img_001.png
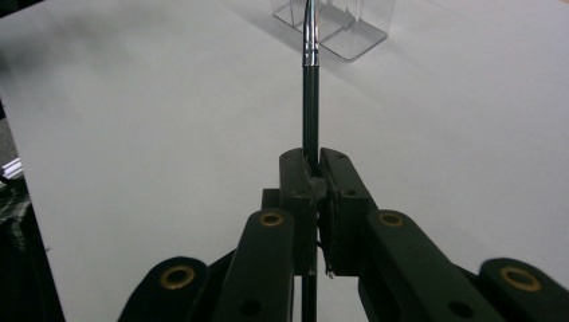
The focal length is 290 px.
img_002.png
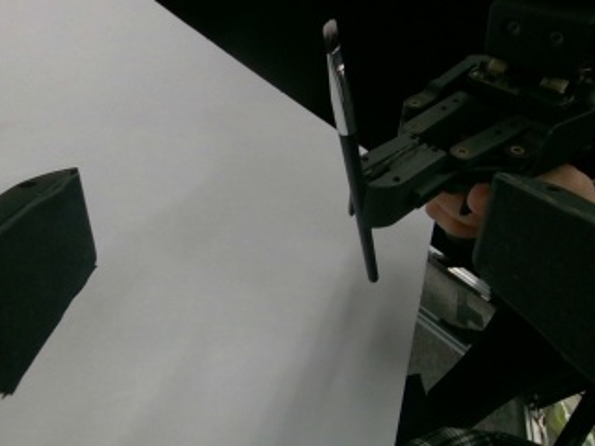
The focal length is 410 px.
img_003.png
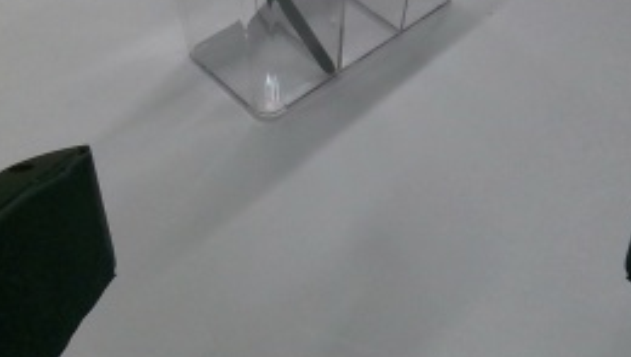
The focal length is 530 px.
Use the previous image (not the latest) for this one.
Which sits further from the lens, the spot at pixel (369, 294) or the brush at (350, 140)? The spot at pixel (369, 294).
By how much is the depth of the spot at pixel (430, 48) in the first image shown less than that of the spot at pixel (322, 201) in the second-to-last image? 134 mm.
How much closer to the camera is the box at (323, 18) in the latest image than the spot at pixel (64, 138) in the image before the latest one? 80 mm.
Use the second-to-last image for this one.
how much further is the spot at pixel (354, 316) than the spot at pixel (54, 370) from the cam ~137 mm.
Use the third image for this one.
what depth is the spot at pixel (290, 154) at ~218 mm.
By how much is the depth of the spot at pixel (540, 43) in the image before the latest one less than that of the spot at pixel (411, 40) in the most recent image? 67 mm.
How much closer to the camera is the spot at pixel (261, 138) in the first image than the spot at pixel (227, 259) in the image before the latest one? 44 mm.
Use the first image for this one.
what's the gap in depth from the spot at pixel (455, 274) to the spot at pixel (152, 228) ~162 mm.
